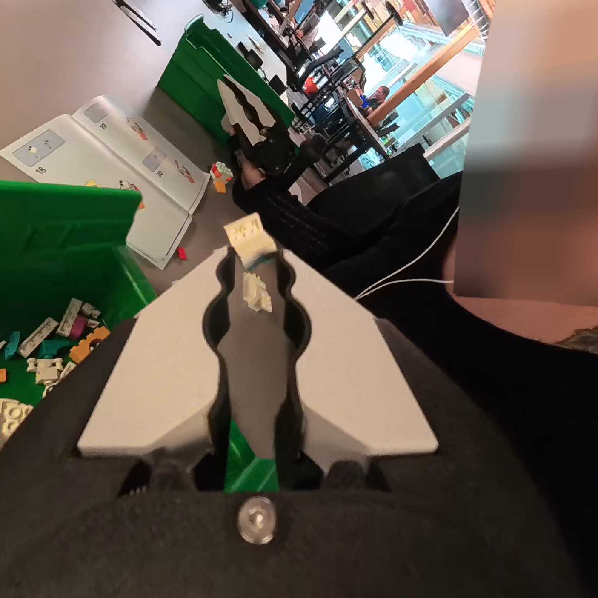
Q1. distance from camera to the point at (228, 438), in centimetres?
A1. 24.3

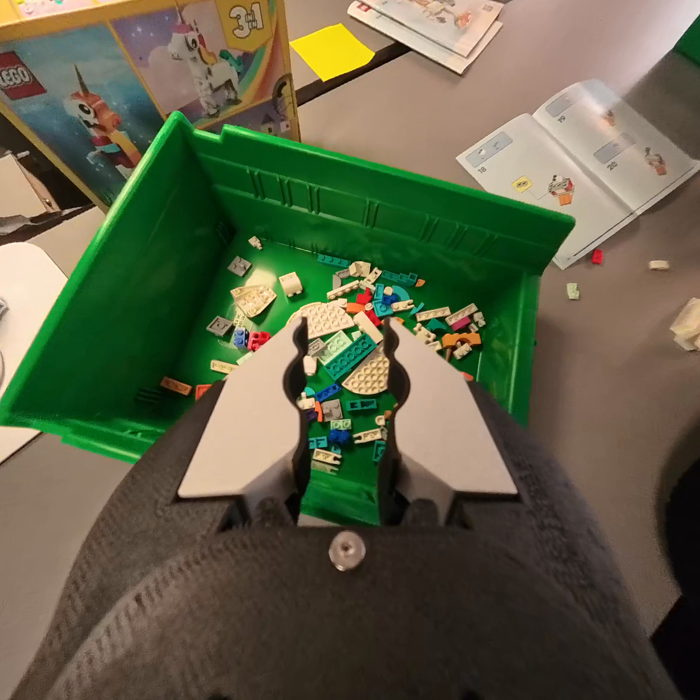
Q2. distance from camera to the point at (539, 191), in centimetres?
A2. 32.0

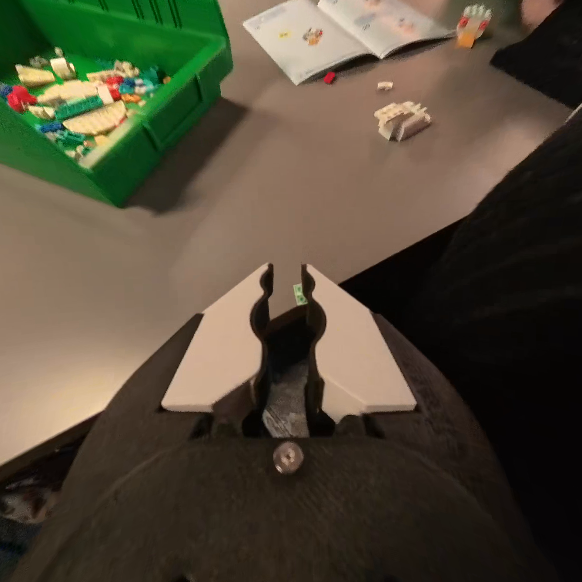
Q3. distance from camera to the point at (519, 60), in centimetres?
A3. 29.3

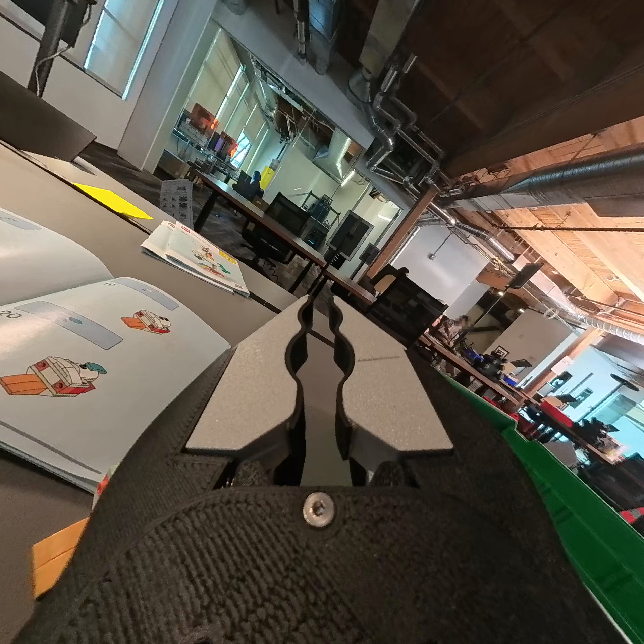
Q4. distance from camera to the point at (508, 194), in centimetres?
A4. 335.0

